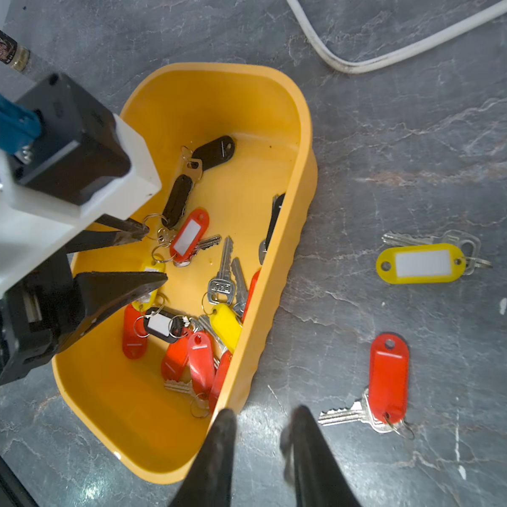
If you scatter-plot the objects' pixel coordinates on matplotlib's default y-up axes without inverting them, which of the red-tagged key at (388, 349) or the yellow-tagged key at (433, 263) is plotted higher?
The red-tagged key.
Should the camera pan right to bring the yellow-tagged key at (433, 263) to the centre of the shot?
Yes.
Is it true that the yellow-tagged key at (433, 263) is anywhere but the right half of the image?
No.
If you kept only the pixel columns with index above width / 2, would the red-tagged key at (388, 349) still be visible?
Yes.
